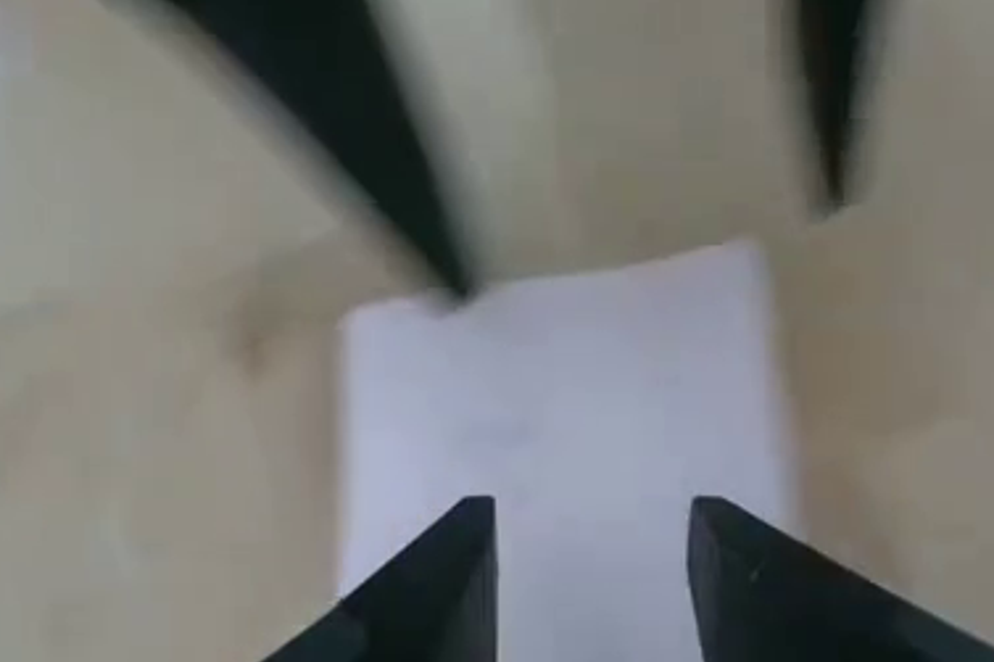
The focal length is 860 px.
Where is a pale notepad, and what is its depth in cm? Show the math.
Location: (573, 396)
Endpoints: (346, 489), (789, 489)
Size in pixels = 789 - 346 = 443 px
Real size ~ 7.5 cm
Depth = focal length * real size / size in pixels = 860 * 7.5 / 443 = 14.6 cm
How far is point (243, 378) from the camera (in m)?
0.165
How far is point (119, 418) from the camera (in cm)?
16.8
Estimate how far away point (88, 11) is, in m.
0.209
